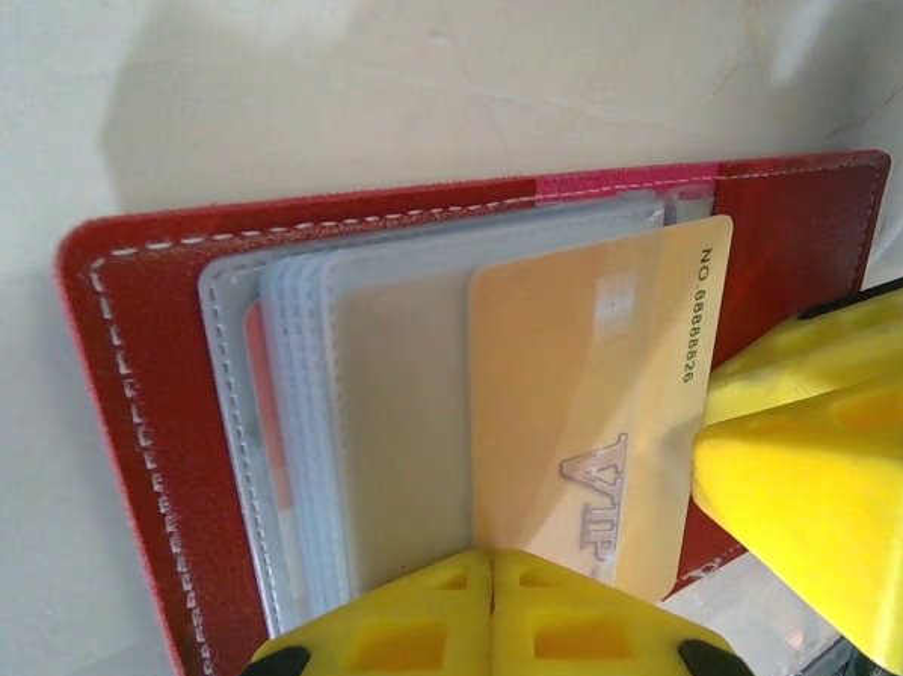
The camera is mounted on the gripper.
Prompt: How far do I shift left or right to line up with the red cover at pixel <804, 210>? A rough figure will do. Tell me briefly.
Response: About 0.07 m right.

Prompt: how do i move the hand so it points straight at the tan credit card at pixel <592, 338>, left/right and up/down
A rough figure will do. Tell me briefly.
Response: Move 0.01 m right and 0.04 m up.

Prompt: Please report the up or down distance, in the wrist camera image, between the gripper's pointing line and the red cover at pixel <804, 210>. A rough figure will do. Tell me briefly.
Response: 0.05 m up.

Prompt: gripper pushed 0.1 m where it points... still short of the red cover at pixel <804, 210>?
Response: Nope.

